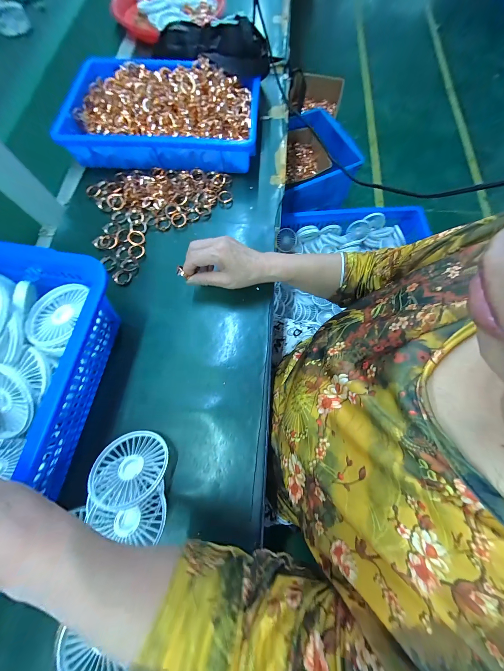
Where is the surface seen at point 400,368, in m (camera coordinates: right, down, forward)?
(0.117, 0.026, 0.179)

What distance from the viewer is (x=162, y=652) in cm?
16.7

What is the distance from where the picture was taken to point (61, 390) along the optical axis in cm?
24.4

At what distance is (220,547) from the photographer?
0.254 meters

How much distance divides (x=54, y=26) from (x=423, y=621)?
130.2 cm

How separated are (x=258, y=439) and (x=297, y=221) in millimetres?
806

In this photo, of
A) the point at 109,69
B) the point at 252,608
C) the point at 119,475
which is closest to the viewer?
the point at 252,608

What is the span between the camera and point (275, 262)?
0.339 metres

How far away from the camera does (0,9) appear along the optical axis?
0.532 m

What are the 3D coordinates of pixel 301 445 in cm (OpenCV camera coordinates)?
(5.0, 11.1, 22.9)

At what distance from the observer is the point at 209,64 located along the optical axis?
1.440 feet

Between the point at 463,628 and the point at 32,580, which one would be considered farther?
the point at 32,580

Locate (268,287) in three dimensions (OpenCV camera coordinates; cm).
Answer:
(2.8, -8.0, 37.9)

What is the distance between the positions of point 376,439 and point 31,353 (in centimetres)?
37.7

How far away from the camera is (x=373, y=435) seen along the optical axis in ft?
0.576

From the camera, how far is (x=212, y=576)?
205mm

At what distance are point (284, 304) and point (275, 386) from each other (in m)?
0.494

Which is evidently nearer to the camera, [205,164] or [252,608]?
[252,608]

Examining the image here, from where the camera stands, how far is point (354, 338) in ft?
0.815

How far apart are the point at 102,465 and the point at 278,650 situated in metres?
0.250

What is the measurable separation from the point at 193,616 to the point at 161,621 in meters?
0.024

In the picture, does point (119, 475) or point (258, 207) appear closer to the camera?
point (119, 475)

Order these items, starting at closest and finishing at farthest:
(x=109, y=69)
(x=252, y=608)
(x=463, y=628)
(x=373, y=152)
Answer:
1. (x=463, y=628)
2. (x=252, y=608)
3. (x=109, y=69)
4. (x=373, y=152)
